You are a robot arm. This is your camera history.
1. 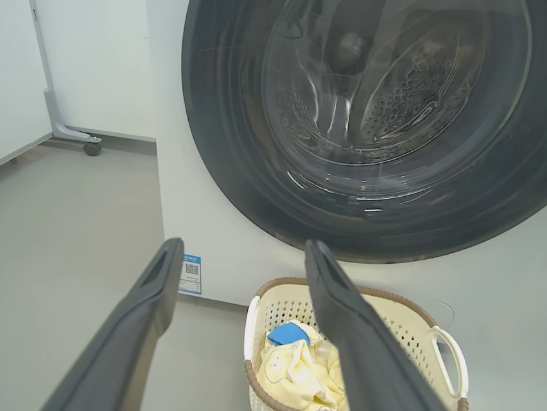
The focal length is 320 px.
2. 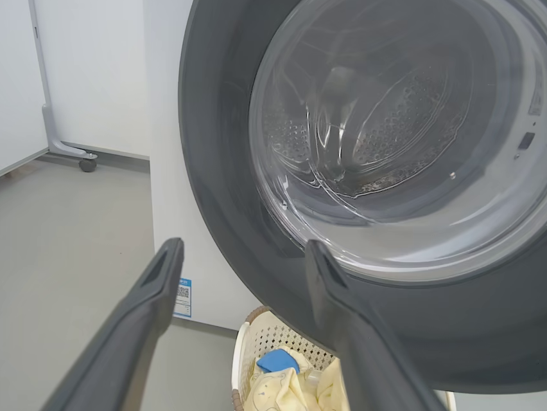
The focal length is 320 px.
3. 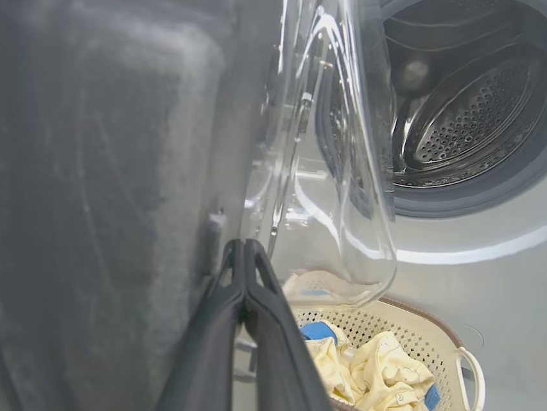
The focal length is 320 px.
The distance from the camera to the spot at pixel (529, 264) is 18.8 inches.
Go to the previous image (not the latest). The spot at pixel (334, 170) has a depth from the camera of 18.8 inches.
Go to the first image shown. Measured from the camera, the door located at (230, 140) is 15.9 inches away.
